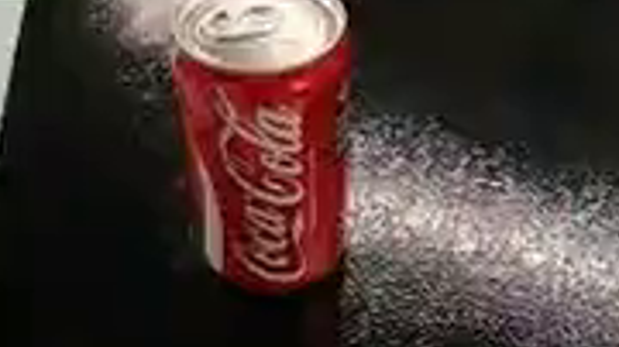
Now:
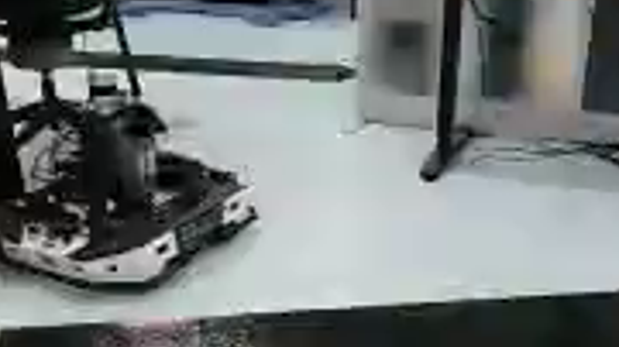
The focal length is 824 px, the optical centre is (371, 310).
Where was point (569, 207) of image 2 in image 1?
out of view
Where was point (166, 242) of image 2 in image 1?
out of view
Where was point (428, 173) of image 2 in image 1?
out of view
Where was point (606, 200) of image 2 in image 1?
out of view
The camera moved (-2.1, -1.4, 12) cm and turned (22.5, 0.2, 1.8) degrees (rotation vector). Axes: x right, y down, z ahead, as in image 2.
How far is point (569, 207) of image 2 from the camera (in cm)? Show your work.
Match in image 1: out of view, so can't triangulate
Depth ~ 264.0 cm
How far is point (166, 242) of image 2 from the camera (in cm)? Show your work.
Match in image 1: out of view, so can't triangulate
Depth ~ 210.1 cm
